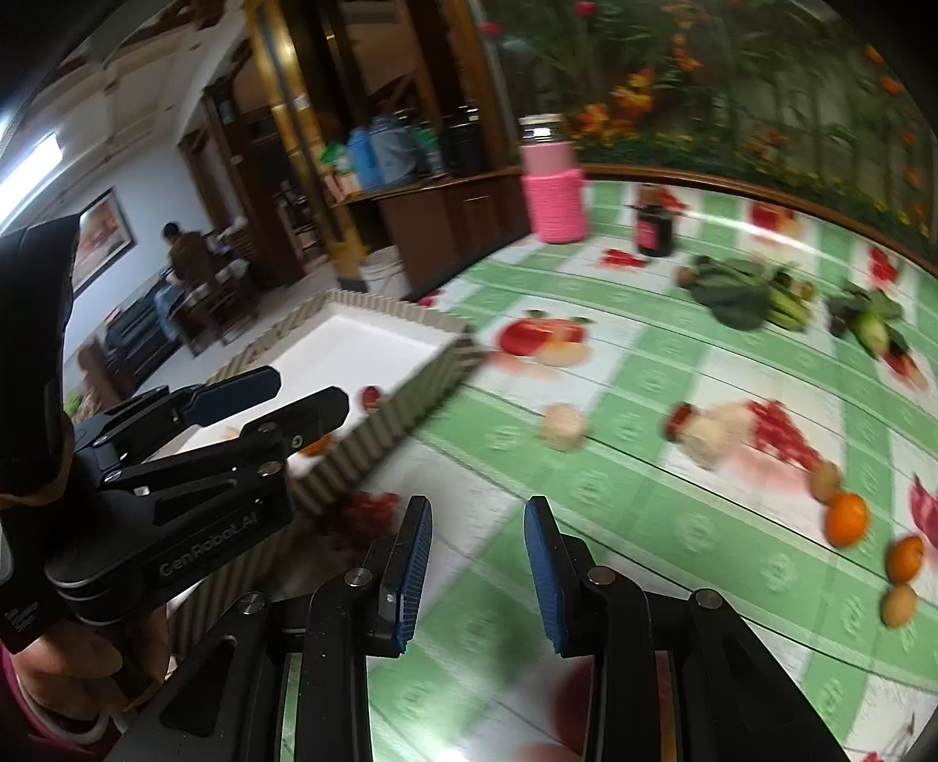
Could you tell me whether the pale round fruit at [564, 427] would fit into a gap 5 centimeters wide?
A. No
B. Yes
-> B
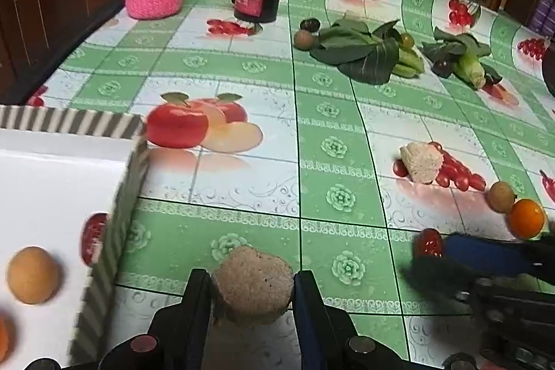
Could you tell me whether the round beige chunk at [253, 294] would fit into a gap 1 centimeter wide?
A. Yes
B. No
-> B
